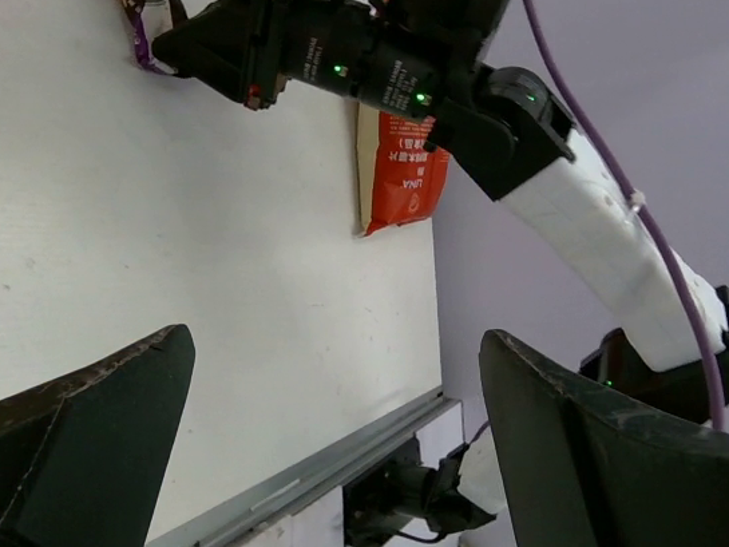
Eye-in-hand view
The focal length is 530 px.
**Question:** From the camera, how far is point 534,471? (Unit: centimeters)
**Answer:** 10.5

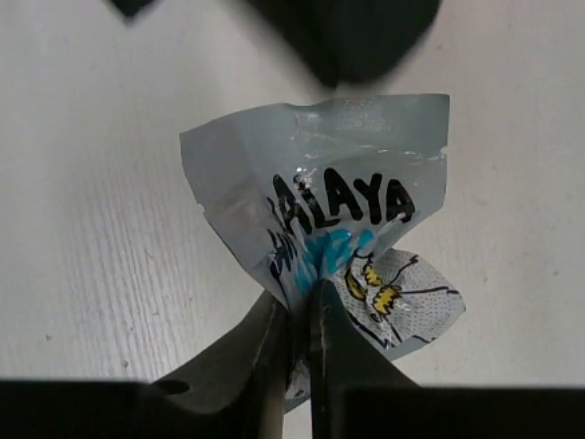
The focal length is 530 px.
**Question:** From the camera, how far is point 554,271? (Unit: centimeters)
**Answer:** 26.6

